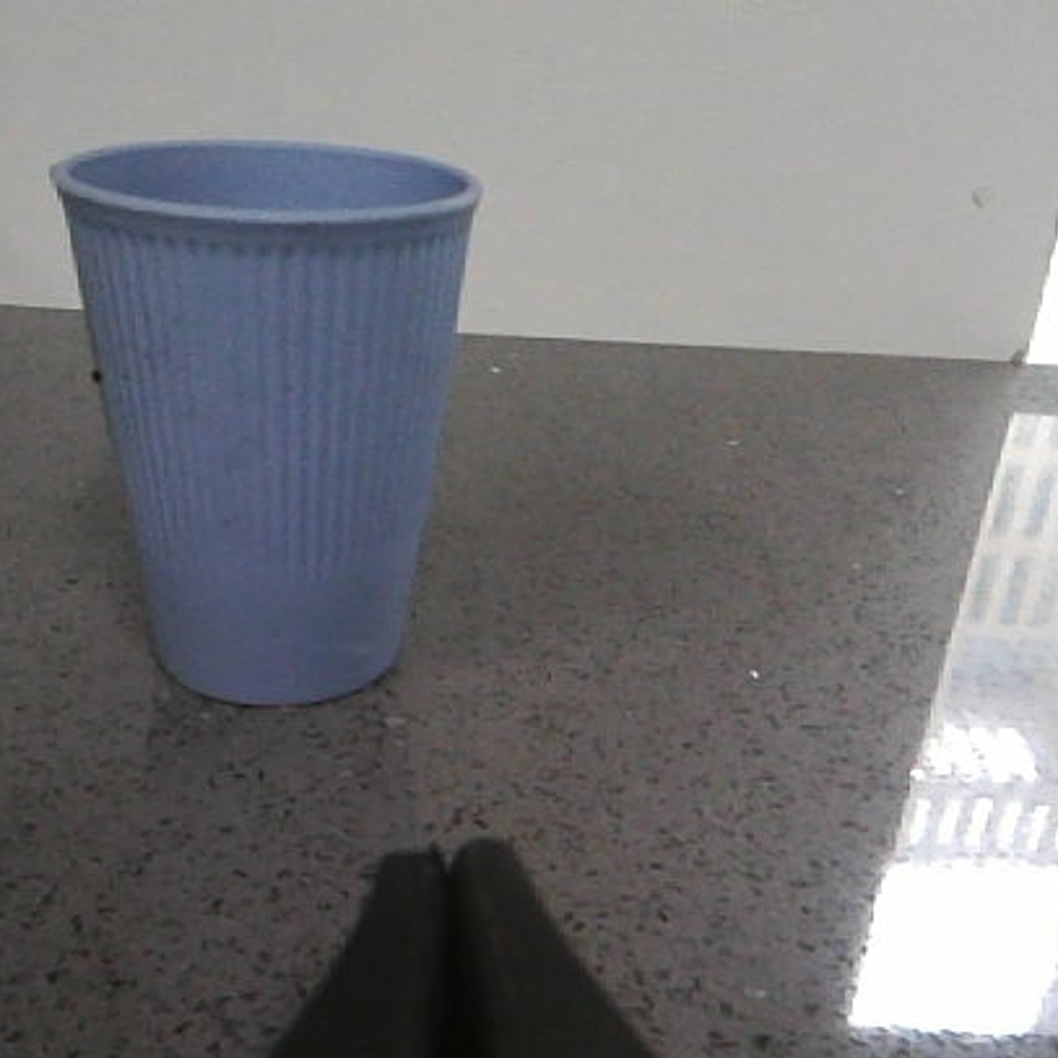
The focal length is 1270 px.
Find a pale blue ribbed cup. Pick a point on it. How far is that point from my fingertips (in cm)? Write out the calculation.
Where the fingertips would meet: pixel (470, 942), depth ≈ 11.7 cm
Pale blue ribbed cup: pixel (271, 284), depth ≈ 22.0 cm
Ahead = object depth - fingertip depth = 22.0 - 11.7 = 10.3 cm
Right of the fingertips ≈ -3.4 cm
Down from the fingertips ≈ -8.6 cm
Straight-line distance = sqrt(ahead^2 + right^2 + down^2) = sqrt(10.3^2 + (-3.4)^2 + (-8.6)^2) = 13.8 cm
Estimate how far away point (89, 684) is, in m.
0.283
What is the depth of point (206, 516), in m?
0.247
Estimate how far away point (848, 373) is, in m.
0.521
